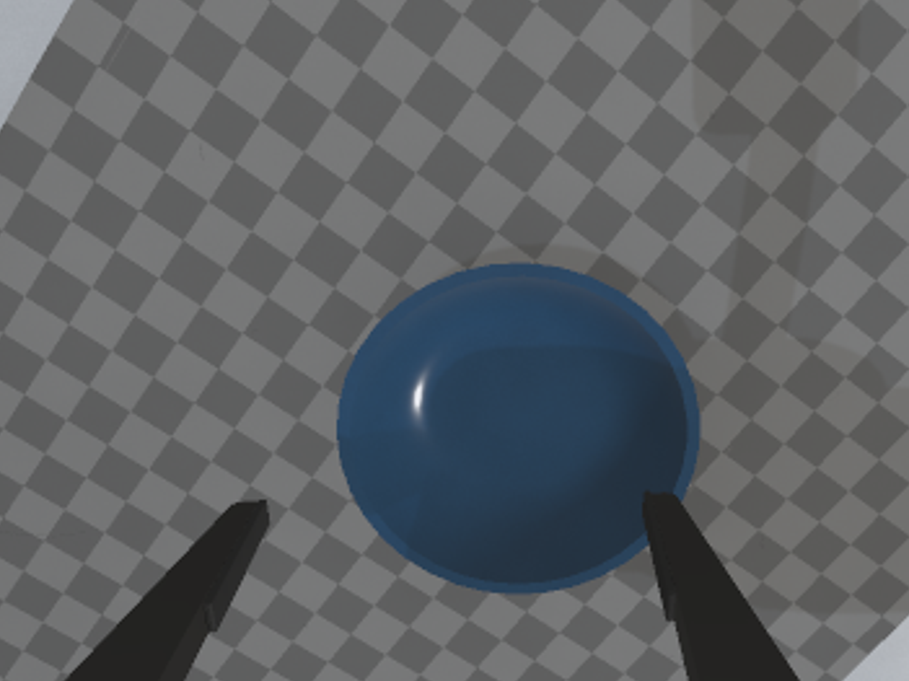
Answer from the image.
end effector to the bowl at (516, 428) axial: 4.6 centimetres
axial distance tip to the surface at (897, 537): 4.7 centimetres
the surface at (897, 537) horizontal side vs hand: right
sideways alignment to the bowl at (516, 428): right 1.1 centimetres
